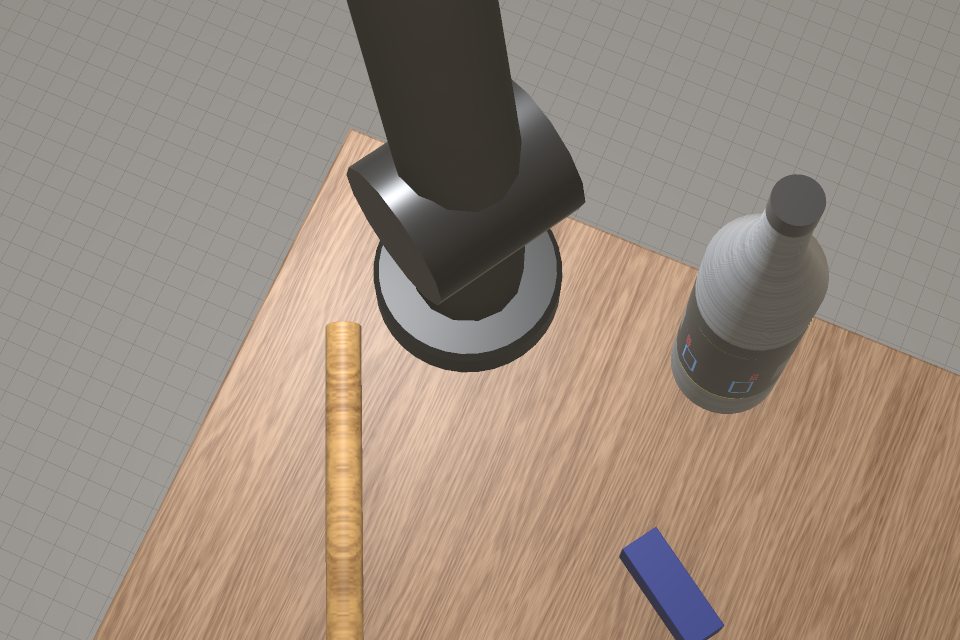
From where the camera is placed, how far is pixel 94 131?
2.026 metres

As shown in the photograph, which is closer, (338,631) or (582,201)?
(582,201)

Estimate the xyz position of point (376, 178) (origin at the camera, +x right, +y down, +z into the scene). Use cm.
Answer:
(-6.1, -8.3, 102.7)

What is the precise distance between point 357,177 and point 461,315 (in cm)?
17.4

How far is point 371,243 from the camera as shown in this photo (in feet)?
4.115

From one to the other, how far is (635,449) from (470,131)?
0.337 meters

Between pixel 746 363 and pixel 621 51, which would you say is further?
pixel 621 51

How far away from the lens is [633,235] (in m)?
1.984

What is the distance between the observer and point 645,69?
2.049 meters

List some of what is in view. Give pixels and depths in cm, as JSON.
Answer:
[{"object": "block", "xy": [670, 588], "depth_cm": 114.6}]

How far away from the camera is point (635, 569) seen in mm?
1153

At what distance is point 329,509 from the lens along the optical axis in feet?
3.847

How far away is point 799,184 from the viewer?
943 mm

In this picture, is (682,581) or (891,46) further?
(891,46)

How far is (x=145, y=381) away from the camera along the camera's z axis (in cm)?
193.2

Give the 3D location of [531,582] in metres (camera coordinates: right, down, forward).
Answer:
(0.035, 0.177, 1.178)

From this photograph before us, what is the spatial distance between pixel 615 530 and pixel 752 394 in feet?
0.429

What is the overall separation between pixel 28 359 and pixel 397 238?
998 mm
